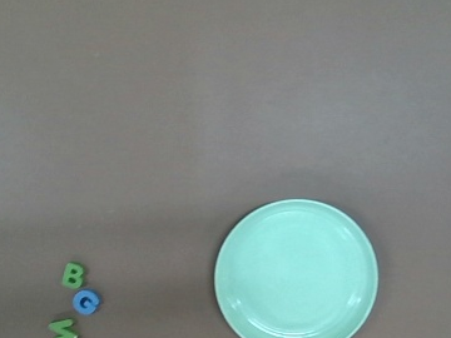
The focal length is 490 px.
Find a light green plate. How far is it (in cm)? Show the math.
Location: (297, 271)
Opposite edges: (239, 335), (352, 222)
Apparent span = sqrt((352 - 239)^2 + (335 - 222)^2) = 160 px
Actual span: about 19.8 cm
Depth = focal length * actual span / apparent span = 490 * 19.8 / 160 = 60.6 cm
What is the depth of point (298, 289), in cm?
61.7
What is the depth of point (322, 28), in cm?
57.4
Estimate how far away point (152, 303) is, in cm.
62.6
